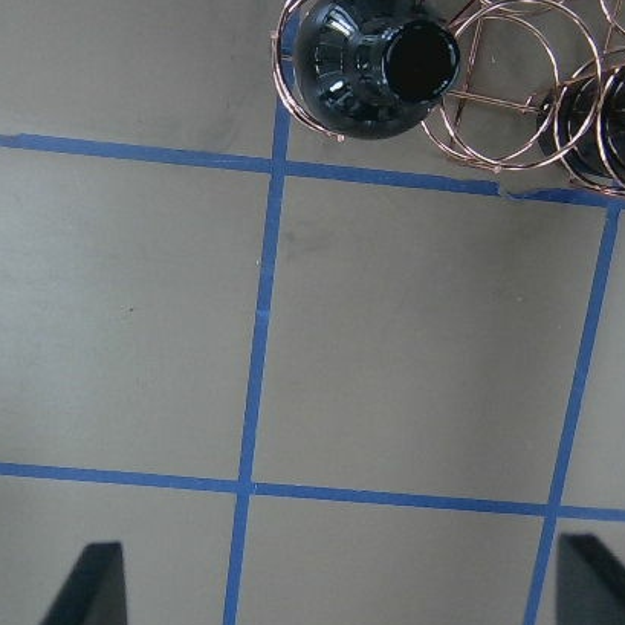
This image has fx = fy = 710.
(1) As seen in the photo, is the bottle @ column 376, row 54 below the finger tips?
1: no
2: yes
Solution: 1
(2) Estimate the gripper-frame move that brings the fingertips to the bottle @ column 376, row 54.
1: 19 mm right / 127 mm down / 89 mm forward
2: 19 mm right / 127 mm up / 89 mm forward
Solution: 2
